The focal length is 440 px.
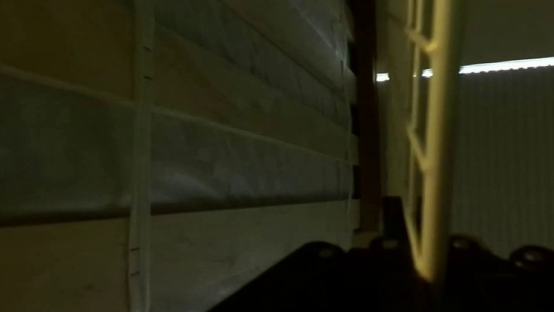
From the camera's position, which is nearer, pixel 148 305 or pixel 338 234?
pixel 148 305

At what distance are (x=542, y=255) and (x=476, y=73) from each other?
977mm

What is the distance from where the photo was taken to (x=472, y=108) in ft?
3.212

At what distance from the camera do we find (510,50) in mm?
957

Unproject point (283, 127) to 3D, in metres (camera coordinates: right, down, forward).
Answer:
(0.010, -0.041, 0.633)

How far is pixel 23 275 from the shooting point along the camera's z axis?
0.857 ft

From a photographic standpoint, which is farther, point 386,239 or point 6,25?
point 6,25

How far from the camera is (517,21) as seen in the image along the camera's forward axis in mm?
952

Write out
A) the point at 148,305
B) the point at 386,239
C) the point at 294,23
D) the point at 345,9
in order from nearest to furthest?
1. the point at 386,239
2. the point at 148,305
3. the point at 294,23
4. the point at 345,9

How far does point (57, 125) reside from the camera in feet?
0.955

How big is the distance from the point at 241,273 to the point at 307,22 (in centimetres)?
48.1

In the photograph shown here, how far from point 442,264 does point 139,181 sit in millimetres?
290

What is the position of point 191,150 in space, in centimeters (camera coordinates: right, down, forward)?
(-8.0, -0.5, 42.4)

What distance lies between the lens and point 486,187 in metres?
0.965

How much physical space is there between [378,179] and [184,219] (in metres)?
0.740

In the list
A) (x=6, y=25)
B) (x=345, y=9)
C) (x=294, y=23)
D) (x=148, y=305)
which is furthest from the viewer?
(x=345, y=9)

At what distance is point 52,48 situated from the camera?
29.1cm

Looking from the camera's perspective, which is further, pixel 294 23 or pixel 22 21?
pixel 294 23

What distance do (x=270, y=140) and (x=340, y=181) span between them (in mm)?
367

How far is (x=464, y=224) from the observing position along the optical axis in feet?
3.220

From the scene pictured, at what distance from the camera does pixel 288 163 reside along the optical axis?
651 millimetres

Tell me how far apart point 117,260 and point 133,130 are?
9.8 cm

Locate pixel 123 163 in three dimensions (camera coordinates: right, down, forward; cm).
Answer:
(-11.4, 0.6, 34.1)
